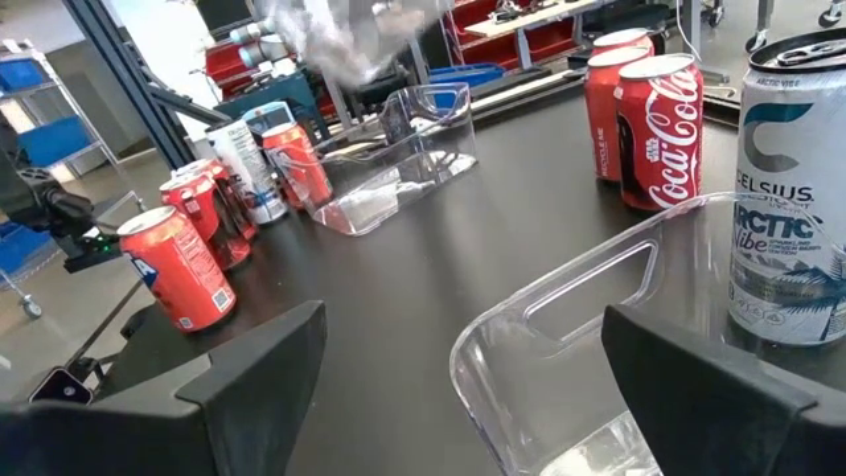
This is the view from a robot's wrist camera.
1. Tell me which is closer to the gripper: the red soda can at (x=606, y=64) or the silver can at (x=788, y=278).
The silver can
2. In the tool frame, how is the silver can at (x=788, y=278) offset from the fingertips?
7.1 inches to the right, 1.5 inches down, 4.0 inches forward
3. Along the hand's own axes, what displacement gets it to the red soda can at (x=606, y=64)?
6.2 inches to the right, 2.9 inches up, 12.7 inches forward
